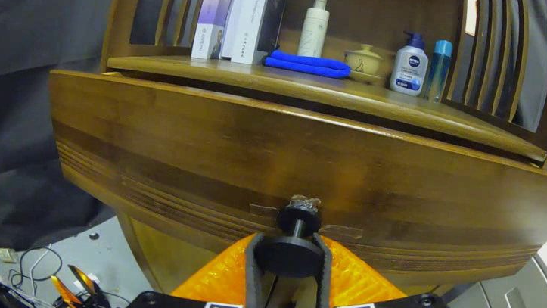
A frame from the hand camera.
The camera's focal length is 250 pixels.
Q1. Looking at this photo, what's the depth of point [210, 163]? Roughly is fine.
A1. Roughly 6 in

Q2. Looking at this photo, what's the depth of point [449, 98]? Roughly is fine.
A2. Roughly 17 in

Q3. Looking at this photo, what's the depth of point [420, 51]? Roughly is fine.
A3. Roughly 14 in

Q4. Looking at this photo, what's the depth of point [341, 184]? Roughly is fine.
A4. Roughly 6 in

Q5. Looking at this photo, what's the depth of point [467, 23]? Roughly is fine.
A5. Roughly 13 in

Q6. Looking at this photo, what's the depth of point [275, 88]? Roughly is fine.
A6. Roughly 8 in

